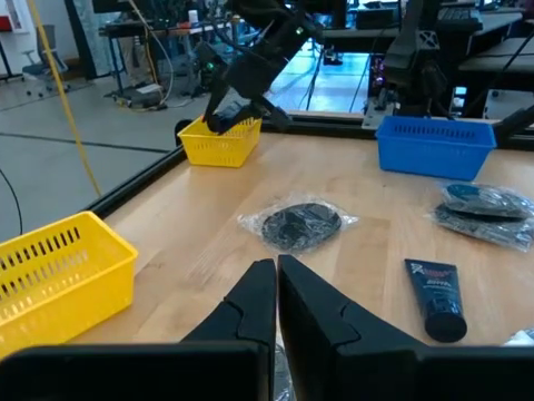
Which side of centre would the yellow tray at (25,294) appear on in a copy of this photo wrongly mirrored left-to-right twice, left or right?
left
Suppose I mirror this picture across its vertical axis. Would the yellow tray at (25,294) then appear on the left or right?
right
